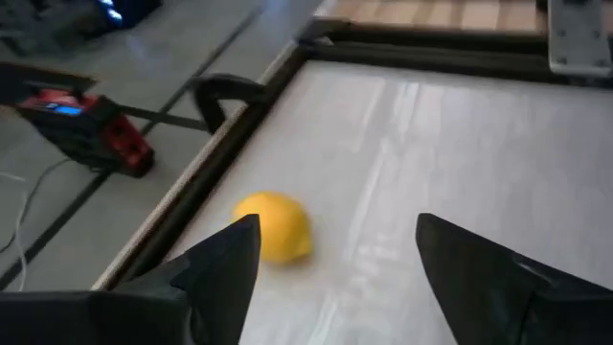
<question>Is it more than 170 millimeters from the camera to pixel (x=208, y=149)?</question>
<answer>Yes.</answer>
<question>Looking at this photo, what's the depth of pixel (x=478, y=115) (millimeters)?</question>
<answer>301 millimeters.</answer>
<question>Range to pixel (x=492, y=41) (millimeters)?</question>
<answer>350 millimeters.</answer>
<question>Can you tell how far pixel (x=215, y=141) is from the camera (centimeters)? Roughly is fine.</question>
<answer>32 centimeters.</answer>
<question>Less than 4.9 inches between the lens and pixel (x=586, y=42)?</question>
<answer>No.</answer>
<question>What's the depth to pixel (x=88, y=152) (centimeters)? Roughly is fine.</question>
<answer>148 centimeters.</answer>
